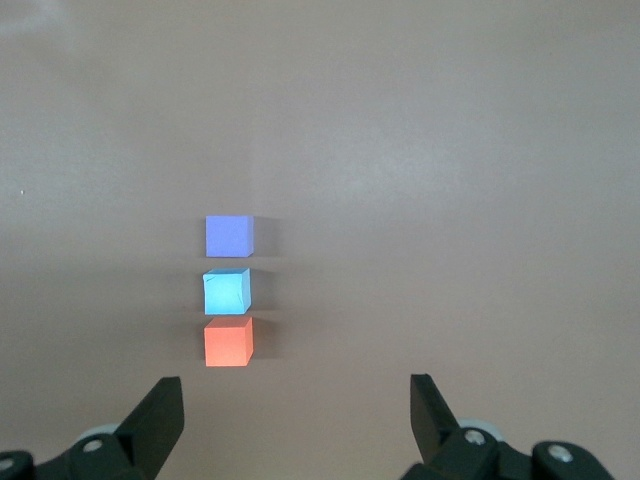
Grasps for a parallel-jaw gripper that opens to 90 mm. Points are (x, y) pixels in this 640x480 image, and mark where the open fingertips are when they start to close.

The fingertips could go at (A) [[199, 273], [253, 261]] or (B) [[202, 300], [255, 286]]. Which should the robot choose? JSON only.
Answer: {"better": "B", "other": "blocked"}

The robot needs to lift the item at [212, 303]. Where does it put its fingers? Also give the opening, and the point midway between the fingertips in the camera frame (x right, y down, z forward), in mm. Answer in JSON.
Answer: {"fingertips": [[222, 261], [232, 316]], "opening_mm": 88, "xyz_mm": [-146, 74, 596]}

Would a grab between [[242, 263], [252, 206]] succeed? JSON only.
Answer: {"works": true}

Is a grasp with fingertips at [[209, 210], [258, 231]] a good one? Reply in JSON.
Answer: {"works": true}

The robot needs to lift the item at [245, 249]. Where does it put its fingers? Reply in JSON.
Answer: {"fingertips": [[230, 210], [230, 258]]}

